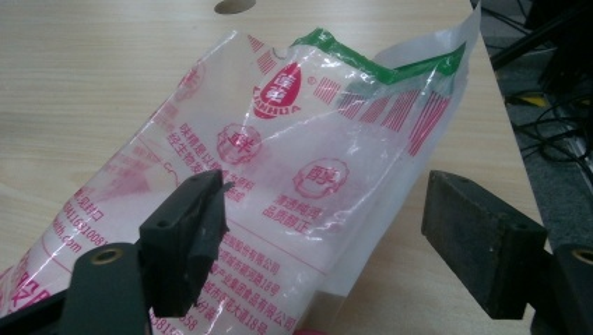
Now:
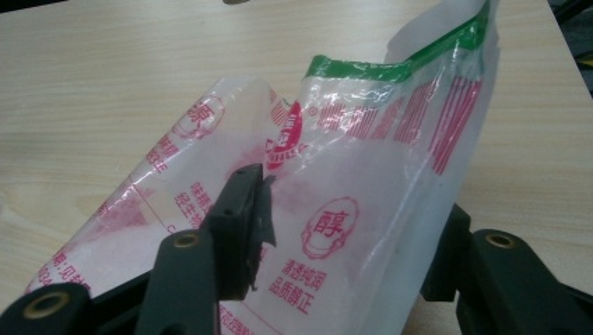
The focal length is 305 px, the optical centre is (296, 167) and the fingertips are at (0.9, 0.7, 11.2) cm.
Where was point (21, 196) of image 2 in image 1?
[12, 170]
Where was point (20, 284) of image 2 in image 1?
[18, 246]
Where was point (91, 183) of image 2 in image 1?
[86, 161]
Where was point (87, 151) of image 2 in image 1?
[82, 133]
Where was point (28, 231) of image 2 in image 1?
[22, 201]
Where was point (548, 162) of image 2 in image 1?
[476, 160]
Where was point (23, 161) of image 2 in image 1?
[11, 139]
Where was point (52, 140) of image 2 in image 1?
[43, 121]
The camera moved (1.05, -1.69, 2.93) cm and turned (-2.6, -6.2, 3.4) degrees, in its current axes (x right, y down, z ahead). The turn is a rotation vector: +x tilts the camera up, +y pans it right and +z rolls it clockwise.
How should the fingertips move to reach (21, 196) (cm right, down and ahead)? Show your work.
In image 1: (12, 170)
Lens distortion: small
With the camera's turn undone = (12, 170) rotated by (2.6, 6.2, -3.4) degrees = (69, 171)
Parallax in x = 69 - 21 = 48 px
Pixels from centre = 69 - 296 = -227 px
Depth = (focal length * move right - pixels from centre * move ahead) / parallax = (305 * 1.05 - (-227) * 2.93) / 48 = (320.25 - (-665.11)) / 48 = 985.36 / 48 = 20.5 cm
Right of the camera = (x - centre x) * depth / focal length = (21 - 296) * 20.5 / 305 = -18.5 cm
Down from the camera = (y - centre y) * depth / focal length = (196 - 167) * 20.5 / 305 = 1.9 cm
Offset = (right, down, depth) - fingertips = (-18.5, 1.9, 20.5) - (0.9, 0.7, 11.2) = (-19.4, 1.2, 9.3) cm
Between the fingers? no
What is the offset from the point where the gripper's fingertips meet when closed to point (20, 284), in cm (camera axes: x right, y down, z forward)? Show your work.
In image 1: (18, 246)
Lens distortion: small
With the camera's turn undone = (18, 246) rotated by (2.6, 6.2, -3.4) degrees = (80, 239)
Parallax in x = 80 - 20 = 60 px
Pixels from centre = 80 - 296 = -216 px
Depth = (focal length * move right - pixels from centre * move ahead) / parallax = (305 * 1.05 - (-216) * 2.93) / 60 = (320.25 - (-632.88)) / 60 = 953.13 / 60 = 15.9 cm
Right of the camera = (x - centre x) * depth / focal length = (20 - 296) * 15.9 / 305 = -14.4 cm
Down from the camera = (y - centre y) * depth / focal length = (284 - 167) * 15.9 / 305 = 6.1 cm
Offset = (right, down, depth) - fingertips = (-14.4, 6.1, 15.9) - (0.9, 0.7, 11.2) = (-15.3, 5.4, 4.7) cm
Between the fingers? no
